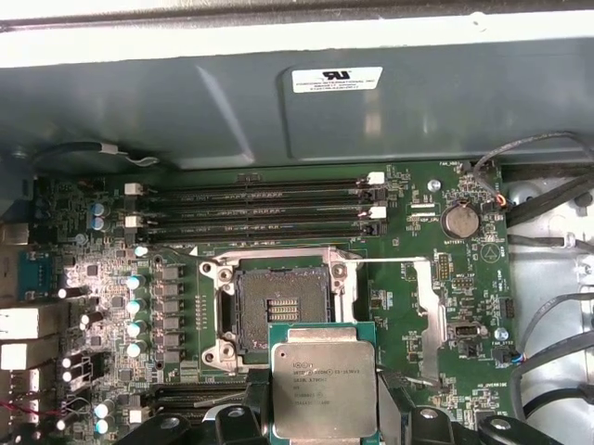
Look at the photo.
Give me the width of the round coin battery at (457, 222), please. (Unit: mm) 22
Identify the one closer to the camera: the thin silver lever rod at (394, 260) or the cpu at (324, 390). cpu
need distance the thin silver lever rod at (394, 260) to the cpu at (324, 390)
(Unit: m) 0.110
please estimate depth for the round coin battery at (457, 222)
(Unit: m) 0.226
